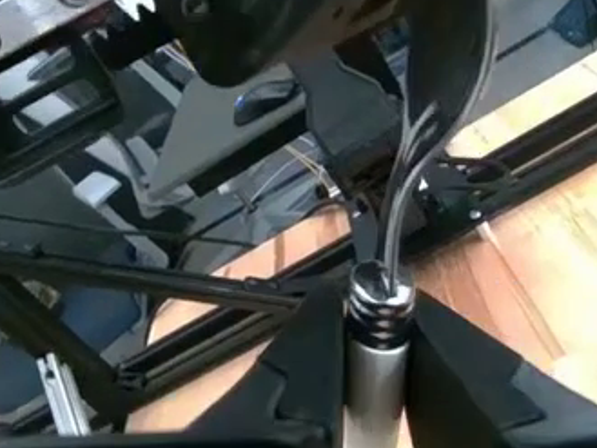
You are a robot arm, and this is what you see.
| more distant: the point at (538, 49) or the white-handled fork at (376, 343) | point at (538, 49) |
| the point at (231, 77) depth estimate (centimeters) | 12.1 |
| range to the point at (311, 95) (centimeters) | 48.6 |
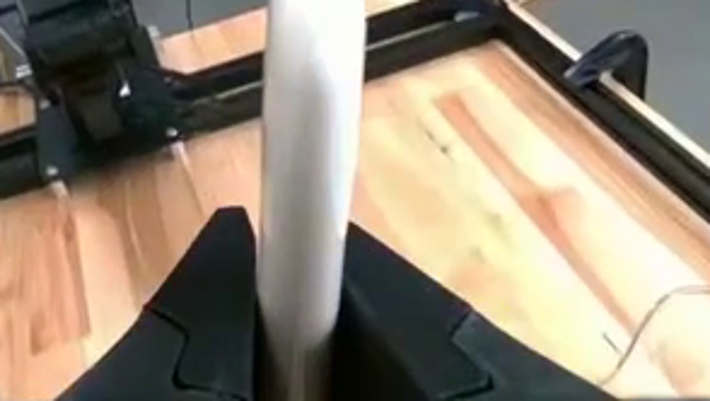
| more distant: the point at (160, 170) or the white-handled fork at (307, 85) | point at (160, 170) |
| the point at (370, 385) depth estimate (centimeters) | 7.6 |
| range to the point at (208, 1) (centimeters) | 261.5 |
